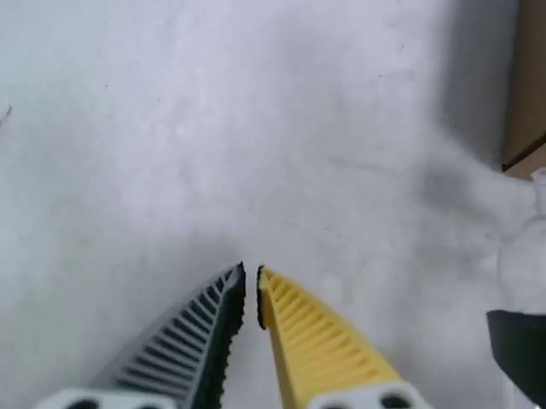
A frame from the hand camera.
What's the camera-distance offset of the spot at (310, 51) beyond the spot at (424, 276)? Report lengths in centimeters. Round it. Answer: 4 centimeters.
The spot at (424, 276) to the spot at (310, 51), how far? Report lengths in centimeters. Round it. Answer: 12 centimeters.
I want to know how far the spot at (186, 271) is from the camera. Report lengths in centimeters. Round it. Answer: 16 centimeters.
Tell me how far into the scene the spot at (366, 264) sits, measured from the camera. Report lengths in centimeters. Round it. Answer: 16 centimeters.
Of the spot at (332, 149) and the spot at (92, 350), which is a longer way from the camera? Answer: The spot at (332, 149).
What's the range from the camera to the spot at (444, 292)? Report lengths in centimeters. Round it. Answer: 16 centimeters.
What's the length of the vector from the spot at (366, 264) to the spot at (186, 271)? Report lengths in centimeters. Round it. Answer: 8 centimeters.
Could you work out the distance between the spot at (332, 149) and the spot at (92, 350)? Report lengths in centimeters. Round it. Answer: 13 centimeters.
